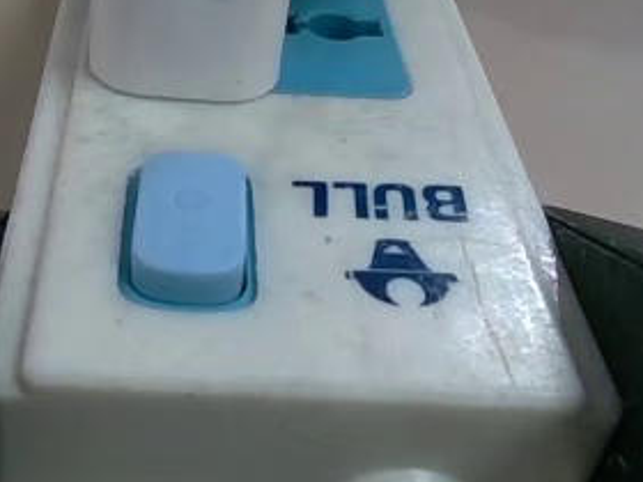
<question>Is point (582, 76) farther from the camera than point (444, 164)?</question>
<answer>yes</answer>
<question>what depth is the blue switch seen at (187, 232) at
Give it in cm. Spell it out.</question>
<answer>nine centimetres</answer>
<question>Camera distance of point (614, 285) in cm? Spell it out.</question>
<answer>nine centimetres</answer>
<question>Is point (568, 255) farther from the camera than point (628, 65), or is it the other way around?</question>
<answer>point (628, 65)</answer>
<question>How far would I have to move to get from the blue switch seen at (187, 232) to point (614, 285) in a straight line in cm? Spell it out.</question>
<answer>four centimetres</answer>
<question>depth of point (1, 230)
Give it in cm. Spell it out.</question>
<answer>ten centimetres</answer>
